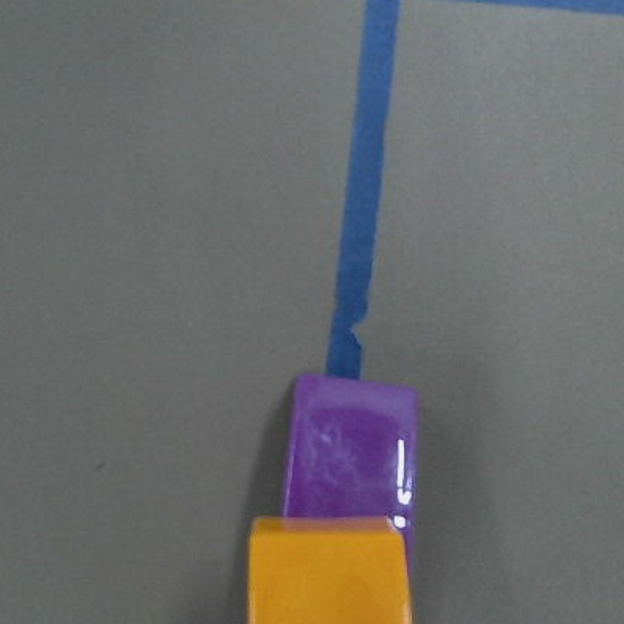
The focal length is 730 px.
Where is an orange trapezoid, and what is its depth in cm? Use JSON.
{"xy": [330, 613], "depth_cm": 14.7}
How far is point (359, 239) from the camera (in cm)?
20.7
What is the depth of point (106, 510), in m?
0.20
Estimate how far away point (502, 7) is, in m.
0.21
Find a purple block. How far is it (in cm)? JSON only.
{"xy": [351, 447], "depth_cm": 17.8}
